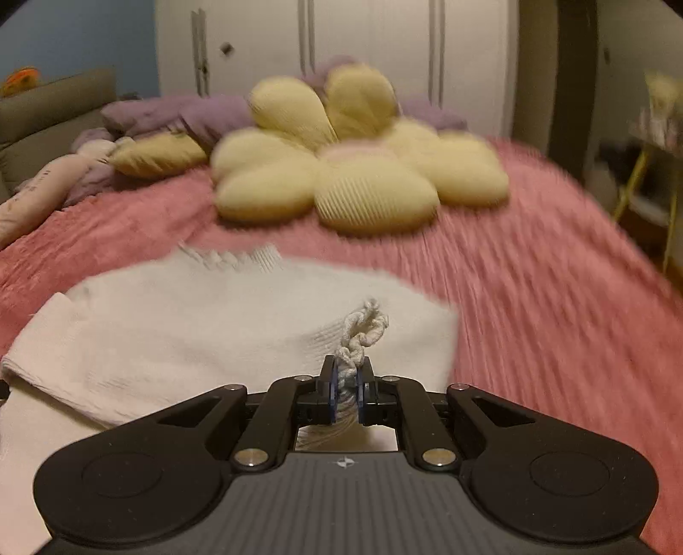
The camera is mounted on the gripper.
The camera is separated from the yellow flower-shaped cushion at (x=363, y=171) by 0.380 metres.
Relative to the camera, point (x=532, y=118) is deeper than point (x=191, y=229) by 2.343 metres.
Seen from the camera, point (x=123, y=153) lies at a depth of 0.607 metres.
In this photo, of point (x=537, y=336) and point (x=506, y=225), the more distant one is point (x=506, y=225).
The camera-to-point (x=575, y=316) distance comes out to 0.232 metres.
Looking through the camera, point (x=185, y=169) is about 0.649 metres away.
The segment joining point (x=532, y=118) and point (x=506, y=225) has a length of 3.558 metres.
